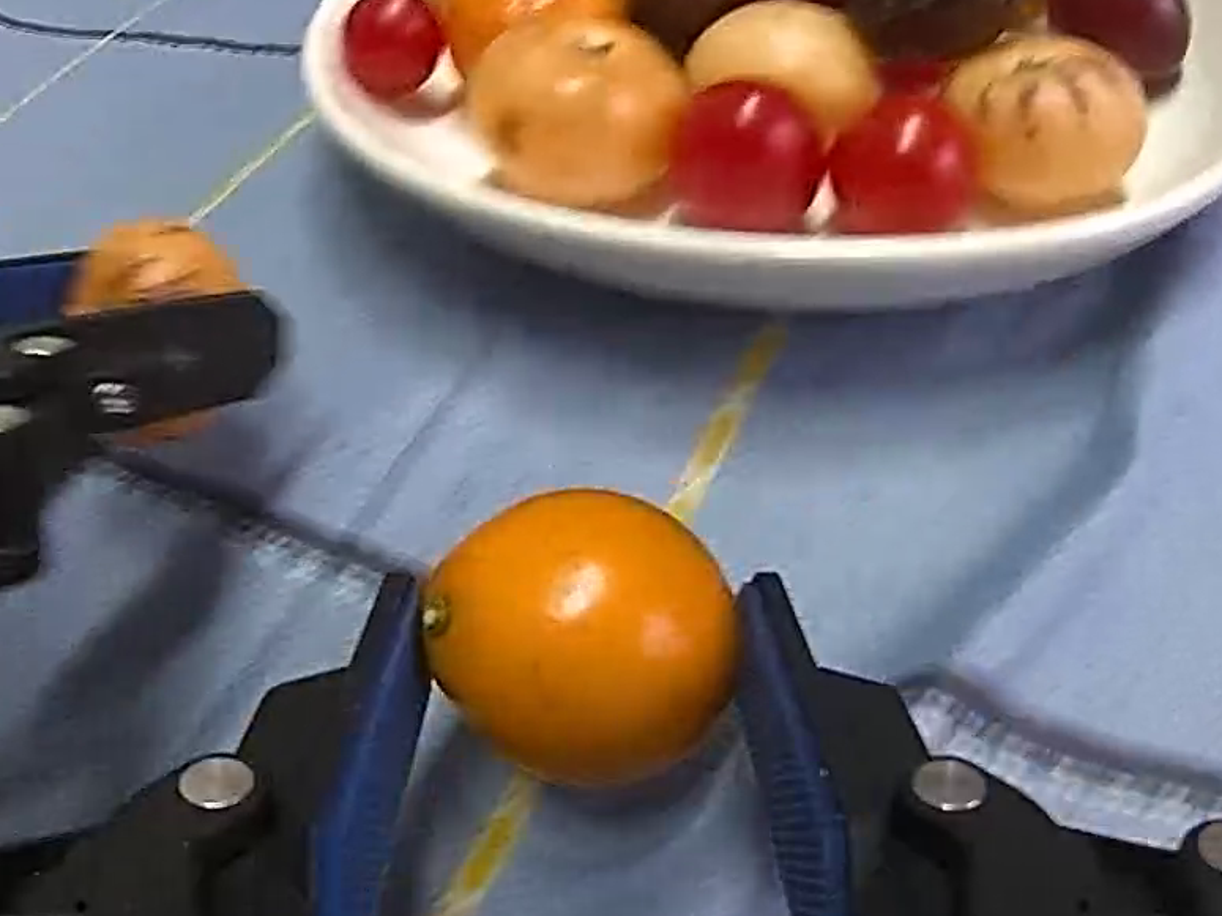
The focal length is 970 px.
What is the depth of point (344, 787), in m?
0.078
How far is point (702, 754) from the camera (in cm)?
13.3
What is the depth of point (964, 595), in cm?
14.5
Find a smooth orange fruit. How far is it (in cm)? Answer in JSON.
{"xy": [581, 633], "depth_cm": 10.6}
